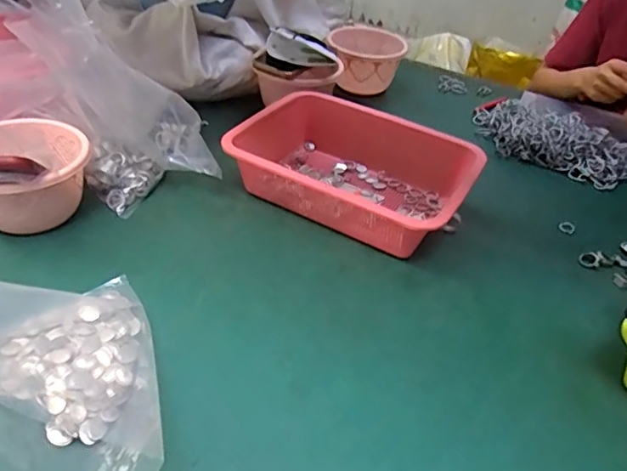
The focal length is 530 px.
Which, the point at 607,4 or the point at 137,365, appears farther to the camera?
the point at 607,4

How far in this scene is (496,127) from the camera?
926mm

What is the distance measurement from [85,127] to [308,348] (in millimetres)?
379

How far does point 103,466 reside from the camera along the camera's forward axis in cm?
40.1

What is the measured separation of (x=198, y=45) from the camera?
85.8 cm

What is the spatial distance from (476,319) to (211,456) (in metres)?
0.314

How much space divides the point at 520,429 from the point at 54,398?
40.6 cm

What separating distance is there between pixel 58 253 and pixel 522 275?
0.554 m

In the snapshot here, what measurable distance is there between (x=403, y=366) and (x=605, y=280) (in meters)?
0.315

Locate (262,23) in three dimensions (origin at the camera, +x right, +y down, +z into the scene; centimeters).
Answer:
(-9.2, -38.4, 95.6)

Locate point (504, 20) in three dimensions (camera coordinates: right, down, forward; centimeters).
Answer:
(72.2, -81.2, 199.8)

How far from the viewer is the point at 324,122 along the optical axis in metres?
0.816

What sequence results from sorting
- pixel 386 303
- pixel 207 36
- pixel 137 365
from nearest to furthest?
pixel 137 365 < pixel 386 303 < pixel 207 36

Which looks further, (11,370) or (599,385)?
(599,385)

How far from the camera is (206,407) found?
0.460m

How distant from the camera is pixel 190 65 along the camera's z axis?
32.98 inches

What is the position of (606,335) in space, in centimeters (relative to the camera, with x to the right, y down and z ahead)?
(32.1, 10.9, 57.8)

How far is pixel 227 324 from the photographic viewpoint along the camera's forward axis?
53.7 centimetres

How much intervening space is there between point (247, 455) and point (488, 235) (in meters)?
0.437

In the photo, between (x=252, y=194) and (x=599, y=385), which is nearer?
(x=599, y=385)

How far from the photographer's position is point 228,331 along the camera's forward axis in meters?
0.532

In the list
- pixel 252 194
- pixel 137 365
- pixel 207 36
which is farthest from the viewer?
pixel 207 36

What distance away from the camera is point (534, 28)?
1.972 m
